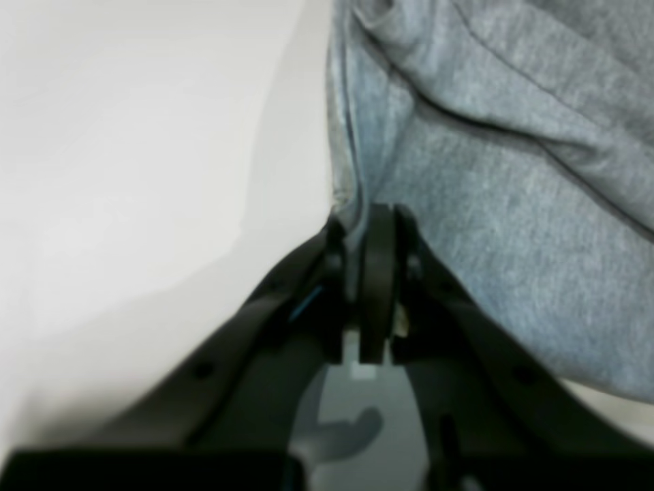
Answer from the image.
Q: How far apart are the point at [46, 314] and the shirt located at [576, 204] in real space, point to point? Tell me briefly.
A: ~8 inches
Q: What's the camera depth reading for the shirt located at [576, 204]? Answer in a sentence.
A: The camera is 6 inches from the shirt located at [576, 204].
Q: Depth reading at the point at [82, 166]? Tell me briefly.
A: About 5 inches from the camera.
Q: How far are the point at [353, 103] and the point at [100, 392] from each other? Tell me briefly.
A: Around 5 inches, point to point.
Q: distance from camera to the point at [100, 392]? Tell me briefly.
A: Somewhere near 5 inches.
